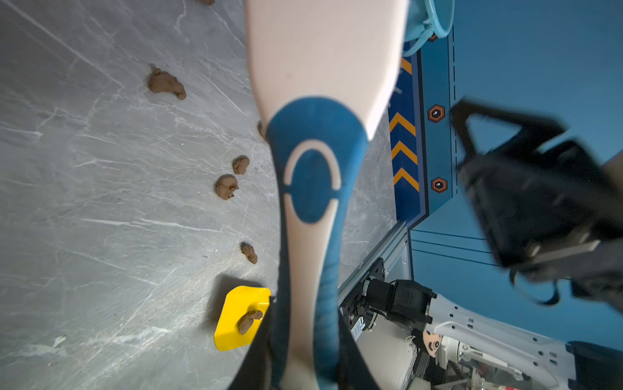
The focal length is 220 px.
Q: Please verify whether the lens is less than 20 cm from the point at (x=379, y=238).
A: nope
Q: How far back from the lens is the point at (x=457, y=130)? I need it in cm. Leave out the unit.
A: 19
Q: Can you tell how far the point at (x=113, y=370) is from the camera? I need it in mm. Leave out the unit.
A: 201
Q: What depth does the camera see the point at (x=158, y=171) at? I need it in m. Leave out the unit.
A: 0.22
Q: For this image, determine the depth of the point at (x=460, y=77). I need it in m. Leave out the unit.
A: 0.57
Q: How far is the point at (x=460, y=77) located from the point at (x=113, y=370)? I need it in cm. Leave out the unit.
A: 81
